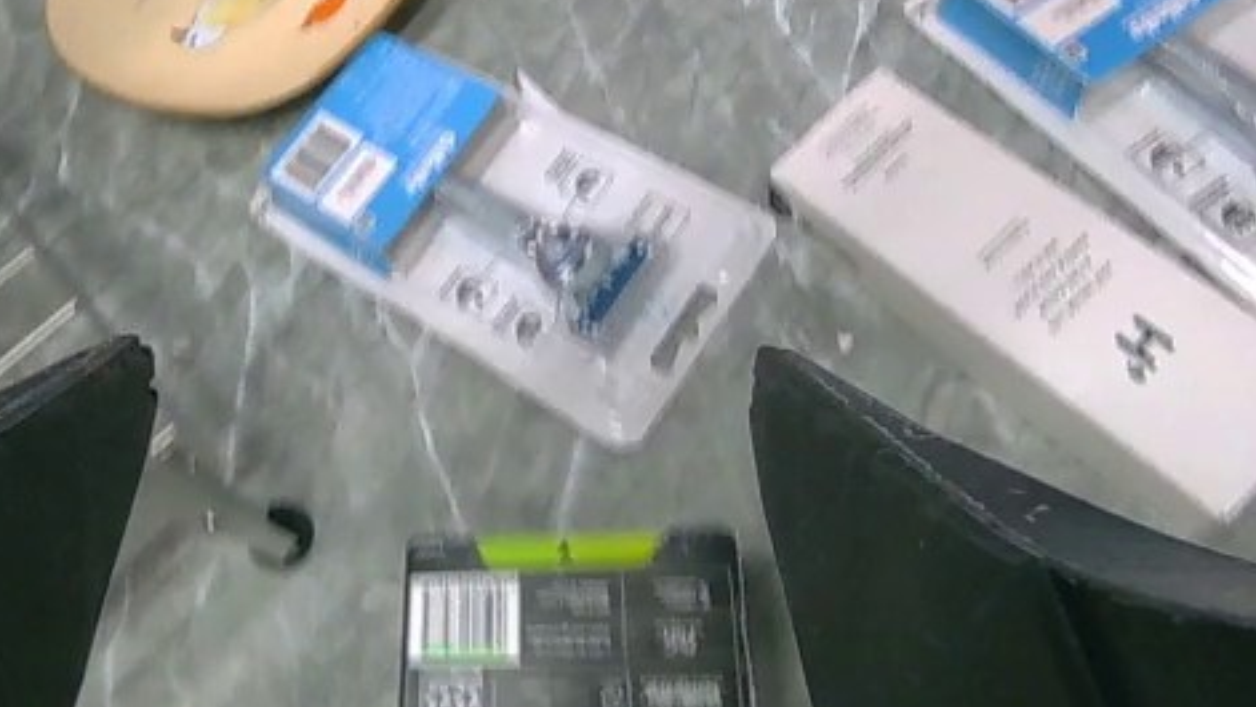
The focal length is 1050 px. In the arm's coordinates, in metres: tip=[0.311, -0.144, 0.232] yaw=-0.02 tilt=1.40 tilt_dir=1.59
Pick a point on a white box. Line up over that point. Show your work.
White box: at (1118, 350)
Going straight down, the gripper lands at: (619, 592)
Gap right in the image ≈ 0.149 m
Gap up in the image ≈ 0.066 m
Image right, in the arm's axes = (cos(yaw), sin(yaw)) = (cos(-0.02), sin(-0.02)) = (1.000, -0.020)
Image up, in the arm's axes = (-sin(yaw), cos(yaw)) = (0.020, 1.000)
Move = gap right × image right + gap up × image up = 0.149 × (1.000, -0.020) + 0.066 × (0.020, 1.000) = (0.150, 0.063) m
Target = tip + move = (0.311, -0.144) + (0.150, 0.063) = (0.461, -0.081) m
Distance to move = √(0.150² + 0.063²) = 0.163 m
Lined up before the move (within 0.02 m)? 0.163 ≥ 0.02, so no
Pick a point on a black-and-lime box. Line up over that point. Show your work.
Black-and-lime box: at (580, 692)
Going straight down, the gripper lands at: (619, 592)
Gap right in the image ≈ -0.011 m
Gap up in the image ≈ -0.025 m
Image right, in the arm's axes = (cos(yaw), sin(yaw)) = (cos(-0.02), sin(-0.02)) = (1.000, -0.020)
Image up, in the arm's axes = (-sin(yaw), cos(yaw)) = (0.020, 1.000)
Move = gap right × image right + gap up × image up = -0.011 × (1.000, -0.020) + (-0.025) × (0.020, 1.000) = (-0.011, -0.025) m
Target = tip + move = (0.311, -0.144) + (-0.011, -0.025) = (0.300, -0.169) m
Distance to move = √((-0.011)² + (-0.025)²) = 0.027 m
Lined up before the move (within 0.02 m)? 0.027 ≥ 0.02, so no
